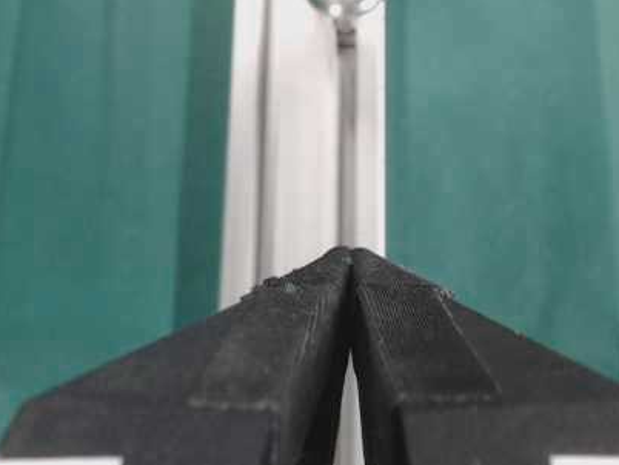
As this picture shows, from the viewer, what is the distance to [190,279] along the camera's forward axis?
14.15 inches

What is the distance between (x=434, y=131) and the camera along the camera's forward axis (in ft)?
1.233

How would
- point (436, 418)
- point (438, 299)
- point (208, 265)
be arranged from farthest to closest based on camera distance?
point (208, 265), point (438, 299), point (436, 418)

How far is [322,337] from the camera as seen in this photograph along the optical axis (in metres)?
0.087

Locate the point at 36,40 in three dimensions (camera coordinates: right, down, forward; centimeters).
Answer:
(-10.9, -7.7, 39.6)

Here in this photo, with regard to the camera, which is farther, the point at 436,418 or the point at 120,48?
the point at 120,48

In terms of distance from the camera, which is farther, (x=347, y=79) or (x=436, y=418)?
(x=347, y=79)

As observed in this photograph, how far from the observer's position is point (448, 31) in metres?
0.392

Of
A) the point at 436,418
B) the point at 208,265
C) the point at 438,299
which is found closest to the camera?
the point at 436,418

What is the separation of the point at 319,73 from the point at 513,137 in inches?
3.08

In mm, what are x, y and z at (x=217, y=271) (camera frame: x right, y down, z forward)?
(-33, 14, 359)

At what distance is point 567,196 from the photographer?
0.364 metres

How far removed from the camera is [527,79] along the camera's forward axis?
1.253ft

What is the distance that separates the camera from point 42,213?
36.9 centimetres

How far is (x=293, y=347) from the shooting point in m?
0.075

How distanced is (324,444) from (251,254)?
257 mm

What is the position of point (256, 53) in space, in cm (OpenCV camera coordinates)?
(-2.1, -7.0, 38.2)

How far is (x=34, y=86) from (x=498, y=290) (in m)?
0.196

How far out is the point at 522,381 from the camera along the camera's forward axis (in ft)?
0.212

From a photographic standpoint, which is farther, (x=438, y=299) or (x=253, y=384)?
(x=438, y=299)

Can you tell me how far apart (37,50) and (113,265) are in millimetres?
98

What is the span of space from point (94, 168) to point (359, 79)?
0.107 m

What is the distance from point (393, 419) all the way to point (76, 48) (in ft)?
1.173
